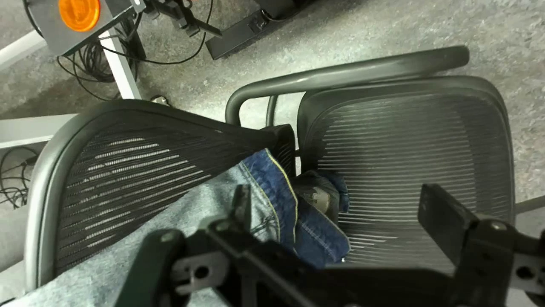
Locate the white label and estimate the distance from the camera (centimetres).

not in frame

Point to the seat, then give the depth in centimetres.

x=396, y=140, 70.1 centimeters

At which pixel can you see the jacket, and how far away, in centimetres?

x=208, y=192, 41.3 centimeters

